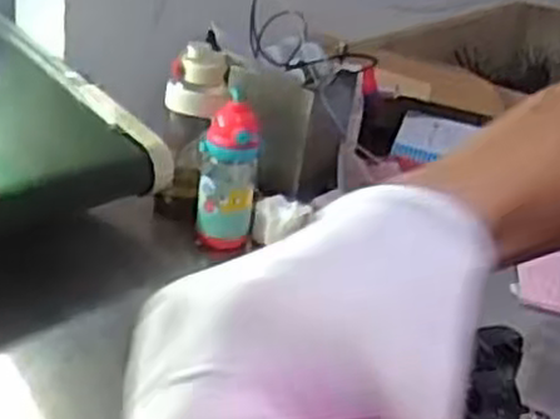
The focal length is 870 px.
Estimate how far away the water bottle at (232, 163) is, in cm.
122.0
